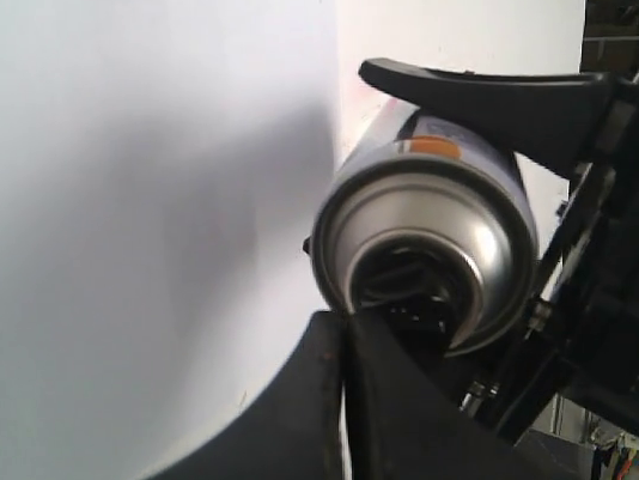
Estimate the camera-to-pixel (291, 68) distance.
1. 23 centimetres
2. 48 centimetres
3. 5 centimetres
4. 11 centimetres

1.

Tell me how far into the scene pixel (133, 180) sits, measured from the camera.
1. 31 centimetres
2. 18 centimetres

2.

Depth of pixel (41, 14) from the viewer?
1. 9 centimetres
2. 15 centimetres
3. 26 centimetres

2.

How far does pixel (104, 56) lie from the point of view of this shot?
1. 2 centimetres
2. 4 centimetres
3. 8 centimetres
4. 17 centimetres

4.

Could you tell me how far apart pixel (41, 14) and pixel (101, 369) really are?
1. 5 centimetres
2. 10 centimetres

2.

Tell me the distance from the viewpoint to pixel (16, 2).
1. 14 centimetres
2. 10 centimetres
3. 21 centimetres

1.

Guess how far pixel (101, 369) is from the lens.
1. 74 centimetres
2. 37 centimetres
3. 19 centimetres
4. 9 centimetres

3.

